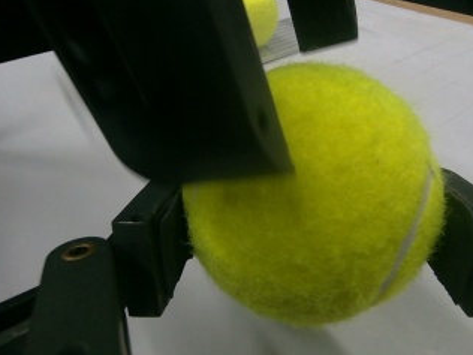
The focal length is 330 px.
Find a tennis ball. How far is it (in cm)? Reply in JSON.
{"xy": [313, 238], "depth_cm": 5.0}
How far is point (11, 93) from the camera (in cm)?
28.4
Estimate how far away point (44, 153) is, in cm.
22.1
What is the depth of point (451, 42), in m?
0.345
